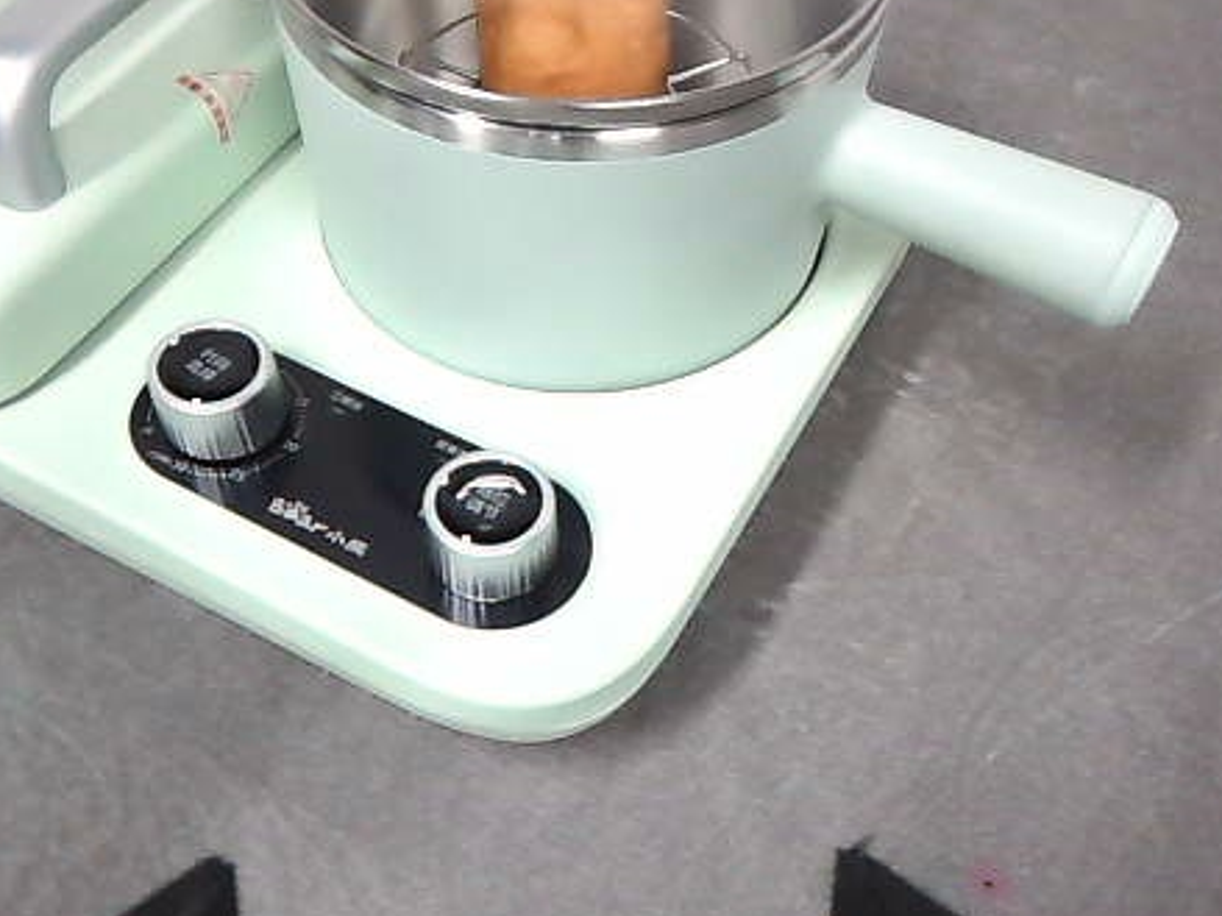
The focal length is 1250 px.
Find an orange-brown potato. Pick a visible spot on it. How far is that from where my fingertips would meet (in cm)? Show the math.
Where the fingertips would meet: pixel (539, 896), depth ≈ 12.3 cm
Orange-brown potato: pixel (572, 1), depth ≈ 31.2 cm
Ahead = object depth - fingertip depth = 31.2 - 12.3 = 18.9 cm
Right of the fingertips ≈ 1.0 cm
Down from the fingertips ≈ -17.7 cm
Straight-line distance = sqrt(ahead^2 + right^2 + down^2) = sqrt(18.9^2 + 1.0^2 + (-17.7)^2) = 25.9 cm
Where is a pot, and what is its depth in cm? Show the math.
Pixel: (541, 243)
Edge pixels: (310, 160), (1045, 160)
Size in the image = 1045 - 310 = 735 px
Actual size ≈ 18.6 cm
Depth = focal length * actual size / size in the image = 1250 * 18.6 / 735 = 31.6 cm
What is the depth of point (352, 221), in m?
0.338
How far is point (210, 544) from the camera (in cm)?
32.1
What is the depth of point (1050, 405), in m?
0.417
